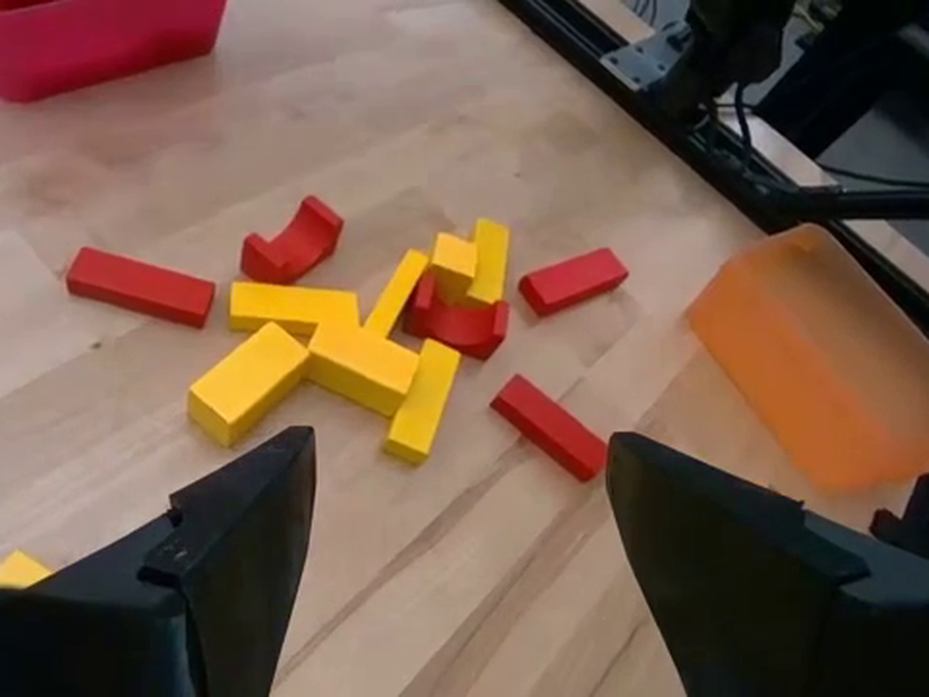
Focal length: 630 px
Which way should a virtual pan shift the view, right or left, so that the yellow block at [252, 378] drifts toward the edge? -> Right.
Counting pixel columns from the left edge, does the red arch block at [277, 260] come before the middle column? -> Yes.
